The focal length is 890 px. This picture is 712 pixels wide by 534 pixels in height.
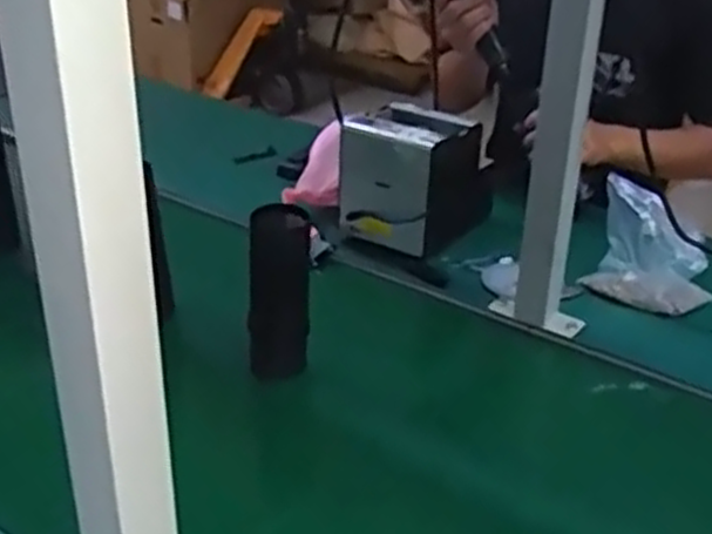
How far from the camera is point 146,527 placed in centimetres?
51.5

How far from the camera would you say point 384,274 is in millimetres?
1064

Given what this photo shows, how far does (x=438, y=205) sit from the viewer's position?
1081 mm

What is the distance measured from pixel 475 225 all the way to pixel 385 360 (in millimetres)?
244

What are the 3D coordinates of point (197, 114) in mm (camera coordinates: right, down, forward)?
(-243, -234, 1377)

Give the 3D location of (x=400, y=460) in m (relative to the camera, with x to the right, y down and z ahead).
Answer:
(0.045, 0.194, 0.890)

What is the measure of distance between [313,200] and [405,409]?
12.77 inches

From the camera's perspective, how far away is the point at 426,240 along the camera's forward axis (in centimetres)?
106.5

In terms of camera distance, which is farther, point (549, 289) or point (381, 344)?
point (381, 344)

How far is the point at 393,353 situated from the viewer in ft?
3.506

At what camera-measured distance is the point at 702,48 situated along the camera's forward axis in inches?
51.45

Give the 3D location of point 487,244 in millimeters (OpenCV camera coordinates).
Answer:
(171, -29, 1148)

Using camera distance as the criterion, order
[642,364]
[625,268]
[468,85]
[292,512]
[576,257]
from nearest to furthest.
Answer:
1. [292,512]
2. [642,364]
3. [625,268]
4. [576,257]
5. [468,85]

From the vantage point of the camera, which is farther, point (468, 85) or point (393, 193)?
point (468, 85)

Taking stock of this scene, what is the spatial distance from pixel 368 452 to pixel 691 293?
0.419 m

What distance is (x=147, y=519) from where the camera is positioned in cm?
51.3

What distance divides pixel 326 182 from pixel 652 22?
1.812 feet

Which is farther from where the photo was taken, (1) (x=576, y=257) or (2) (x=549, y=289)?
(1) (x=576, y=257)

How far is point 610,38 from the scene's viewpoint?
4.325ft

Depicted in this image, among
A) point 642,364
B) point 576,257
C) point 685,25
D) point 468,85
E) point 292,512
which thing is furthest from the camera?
point 468,85

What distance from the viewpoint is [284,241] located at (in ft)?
2.677

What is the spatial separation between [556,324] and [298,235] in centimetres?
31.1

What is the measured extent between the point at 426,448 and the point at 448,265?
250 mm
